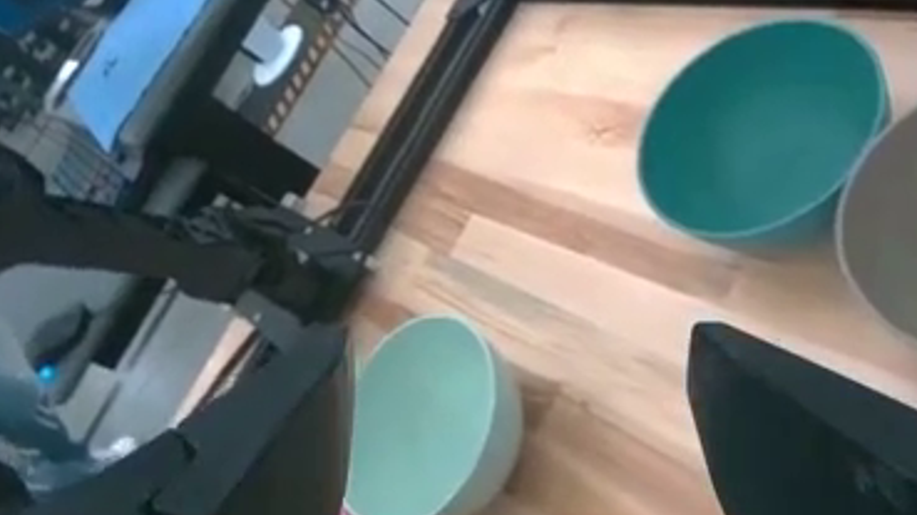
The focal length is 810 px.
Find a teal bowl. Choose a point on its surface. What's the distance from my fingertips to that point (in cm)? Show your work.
Where the fingertips would meet: at (521, 350), depth ≈ 10.9 cm
Teal bowl: at (771, 113), depth ≈ 52.2 cm
Forward = object depth − fingertip depth = 52.2 − 10.9 = 41.3 cm
Right of the fingertips ≈ 20.2 cm
Down from the fingertips ≈ -8.3 cm
Straight-line distance = √(forward² + right² + down²) = √(41.3² + 20.2² + (-8.3)²) = 46.7 cm
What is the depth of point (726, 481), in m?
0.094
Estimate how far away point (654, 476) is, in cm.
48.8
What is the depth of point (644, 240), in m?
0.578
